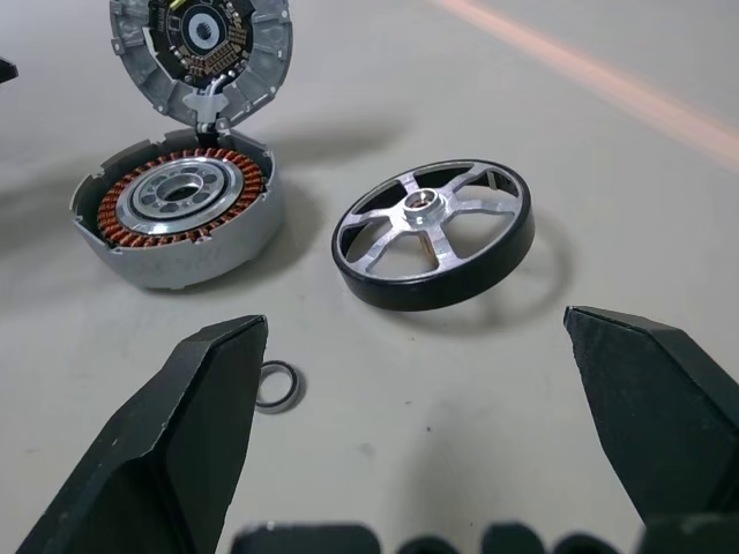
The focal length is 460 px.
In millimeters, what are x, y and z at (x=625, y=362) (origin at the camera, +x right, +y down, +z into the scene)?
(48, 16, 81)

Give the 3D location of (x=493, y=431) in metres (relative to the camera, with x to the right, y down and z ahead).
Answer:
(0.043, 0.052, 0.149)

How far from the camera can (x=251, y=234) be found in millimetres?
201

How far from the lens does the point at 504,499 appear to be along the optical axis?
13.4 centimetres

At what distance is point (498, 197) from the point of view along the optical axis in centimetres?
20.4

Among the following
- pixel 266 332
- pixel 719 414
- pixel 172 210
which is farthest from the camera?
pixel 172 210

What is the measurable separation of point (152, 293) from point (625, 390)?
192 millimetres

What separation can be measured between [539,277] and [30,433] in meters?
0.209

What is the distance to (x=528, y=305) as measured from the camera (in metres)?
0.186

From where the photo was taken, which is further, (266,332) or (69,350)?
(69,350)

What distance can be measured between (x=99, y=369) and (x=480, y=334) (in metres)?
0.154

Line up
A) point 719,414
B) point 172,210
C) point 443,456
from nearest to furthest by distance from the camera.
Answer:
1. point 719,414
2. point 443,456
3. point 172,210

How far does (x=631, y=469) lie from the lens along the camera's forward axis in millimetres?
79

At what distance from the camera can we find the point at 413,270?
202 millimetres

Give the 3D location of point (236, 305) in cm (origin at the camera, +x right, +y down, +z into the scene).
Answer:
(-5.6, 1.3, 19.8)

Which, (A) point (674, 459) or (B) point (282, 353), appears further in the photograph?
(B) point (282, 353)

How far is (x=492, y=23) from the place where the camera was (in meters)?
0.380

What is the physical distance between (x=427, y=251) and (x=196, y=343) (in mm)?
139

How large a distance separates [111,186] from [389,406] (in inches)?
6.92

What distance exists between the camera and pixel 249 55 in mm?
224

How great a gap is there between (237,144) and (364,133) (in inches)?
3.18

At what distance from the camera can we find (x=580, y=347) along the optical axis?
0.318 ft

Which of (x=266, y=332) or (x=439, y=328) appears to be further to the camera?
(x=439, y=328)
